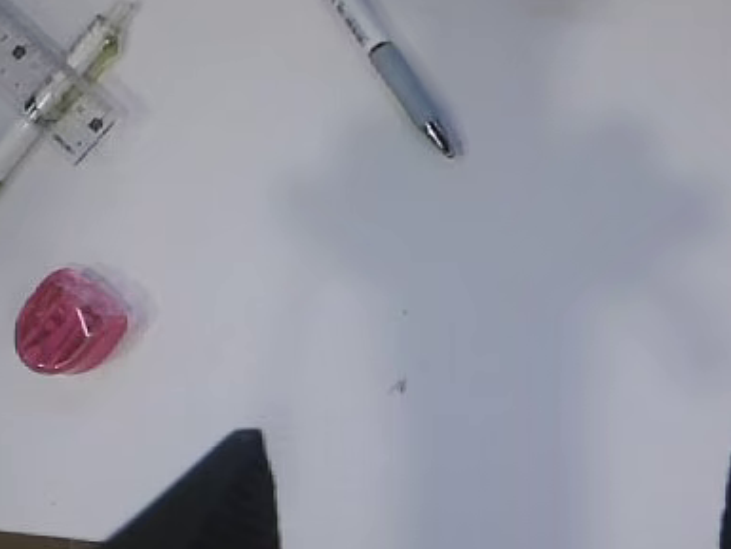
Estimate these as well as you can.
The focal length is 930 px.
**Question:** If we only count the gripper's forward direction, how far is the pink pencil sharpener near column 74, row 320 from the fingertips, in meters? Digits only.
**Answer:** 0.239

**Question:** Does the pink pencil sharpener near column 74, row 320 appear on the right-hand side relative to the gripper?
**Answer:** nope

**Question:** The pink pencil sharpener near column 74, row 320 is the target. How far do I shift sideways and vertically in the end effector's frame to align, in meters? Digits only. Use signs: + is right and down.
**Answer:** -0.165, 0.107

